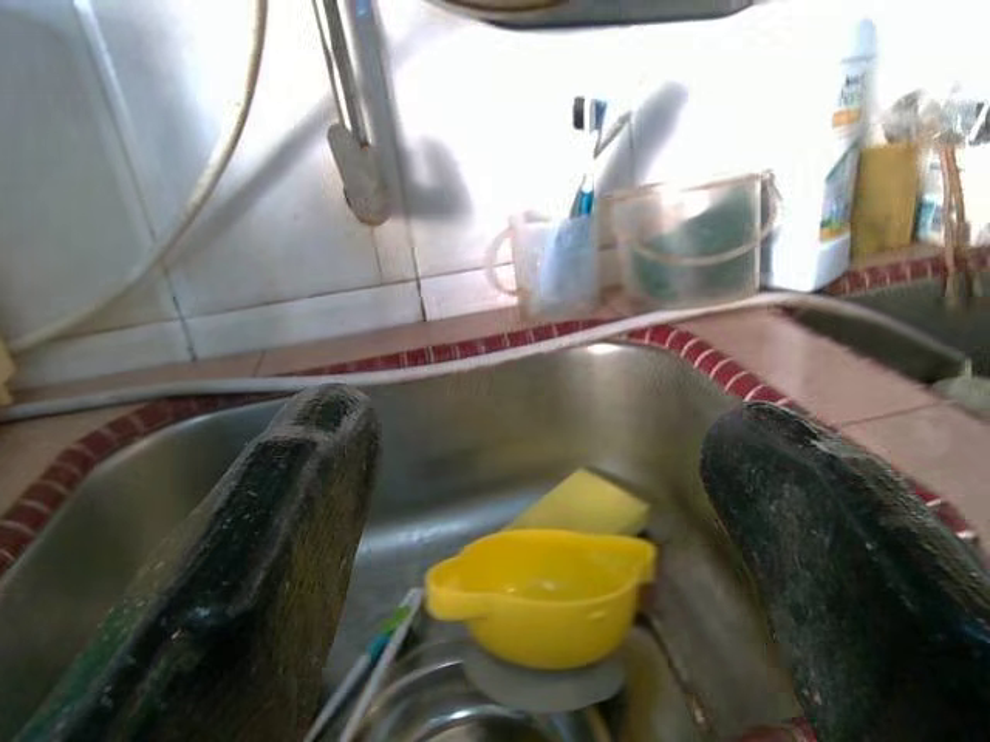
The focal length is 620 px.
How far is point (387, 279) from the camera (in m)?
0.512
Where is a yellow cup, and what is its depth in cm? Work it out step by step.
Location: (559, 606)
Opposite edges: (427, 599), (636, 599)
Size in the image = 636 - 427 = 209 px
Real size ≈ 11.4 cm
Distance = focal length * real size / size in the image = 620 * 11.4 / 209 = 33.8 cm
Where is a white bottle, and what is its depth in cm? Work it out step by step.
Location: (806, 255)
Opposite edges: (801, 291), (831, 67)
Size in the image = sqrt((831 - 801)^2 + (291 - 67)^2) = 226 px
Real size ≈ 15.6 cm
Distance = focal length * real size / size in the image = 620 * 15.6 / 226 = 42.8 cm
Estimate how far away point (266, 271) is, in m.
0.489
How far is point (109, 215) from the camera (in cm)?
45.1
